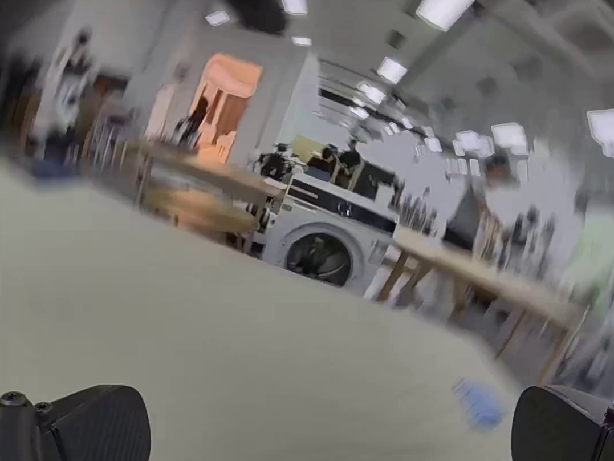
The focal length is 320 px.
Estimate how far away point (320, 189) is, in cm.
157.3
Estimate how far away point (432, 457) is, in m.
0.50
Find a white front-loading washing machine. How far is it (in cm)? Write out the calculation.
Pixel: (331, 234)
Endpoints: (277, 214), (383, 257)
Size in pixels = √((383 - 277)² + (257 - 214)²) = 114 px
Real size ≈ 58.0 cm
Depth = focal length · real size / size in pixels = 320 · 58.0 / 114 = 162.8 cm
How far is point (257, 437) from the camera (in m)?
0.40
